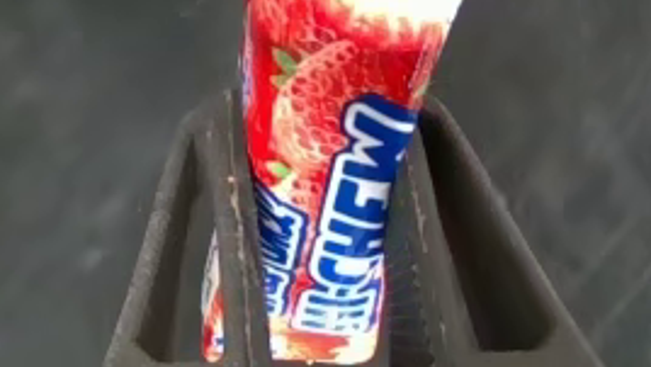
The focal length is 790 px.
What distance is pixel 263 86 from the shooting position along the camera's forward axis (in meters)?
0.097

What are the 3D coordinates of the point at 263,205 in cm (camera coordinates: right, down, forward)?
(-0.9, 0.3, 10.9)

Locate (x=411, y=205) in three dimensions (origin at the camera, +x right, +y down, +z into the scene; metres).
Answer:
(0.010, 0.003, 0.098)

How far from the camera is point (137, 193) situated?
178 millimetres

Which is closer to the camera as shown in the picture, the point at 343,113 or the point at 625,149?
the point at 343,113

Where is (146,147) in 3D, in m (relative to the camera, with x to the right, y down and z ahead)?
(-0.041, -0.008, 0.177)

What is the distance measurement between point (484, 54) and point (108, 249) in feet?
0.374

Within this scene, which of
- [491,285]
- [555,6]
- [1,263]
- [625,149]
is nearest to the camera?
[491,285]

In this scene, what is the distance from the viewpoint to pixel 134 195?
17.8cm

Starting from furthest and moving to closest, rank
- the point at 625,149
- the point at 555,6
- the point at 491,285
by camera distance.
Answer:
the point at 625,149, the point at 555,6, the point at 491,285

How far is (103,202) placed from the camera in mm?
175

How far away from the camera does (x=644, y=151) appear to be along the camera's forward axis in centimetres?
25.7

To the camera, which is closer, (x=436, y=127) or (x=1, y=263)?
(x=436, y=127)

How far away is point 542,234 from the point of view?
0.243 m

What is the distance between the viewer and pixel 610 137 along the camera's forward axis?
0.815 feet

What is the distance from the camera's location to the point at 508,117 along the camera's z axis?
0.747 feet

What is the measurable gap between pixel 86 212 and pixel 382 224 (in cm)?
8.7

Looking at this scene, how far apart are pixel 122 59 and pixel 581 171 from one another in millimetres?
145

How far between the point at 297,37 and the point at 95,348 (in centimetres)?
11.8

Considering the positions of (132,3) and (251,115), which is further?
(132,3)

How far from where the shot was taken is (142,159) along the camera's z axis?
6.98 inches

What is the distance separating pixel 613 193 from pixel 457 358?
19.0cm

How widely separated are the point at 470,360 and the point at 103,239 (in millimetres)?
116
